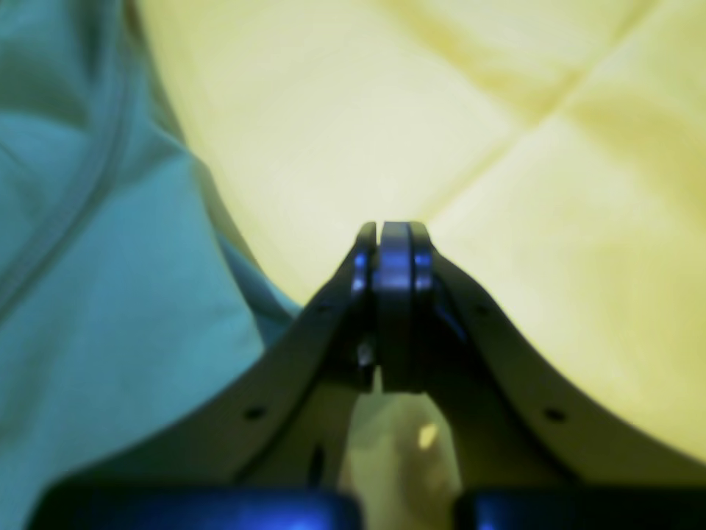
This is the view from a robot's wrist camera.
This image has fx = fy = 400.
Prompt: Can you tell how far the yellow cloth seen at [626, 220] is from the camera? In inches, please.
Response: 6.3

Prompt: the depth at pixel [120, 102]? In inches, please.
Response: 7.2

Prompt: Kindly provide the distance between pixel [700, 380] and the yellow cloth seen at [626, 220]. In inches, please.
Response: 2.9

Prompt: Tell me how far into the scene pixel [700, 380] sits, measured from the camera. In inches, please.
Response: 5.9

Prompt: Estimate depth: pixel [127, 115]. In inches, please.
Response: 7.2

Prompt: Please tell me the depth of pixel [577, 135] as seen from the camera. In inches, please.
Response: 6.6

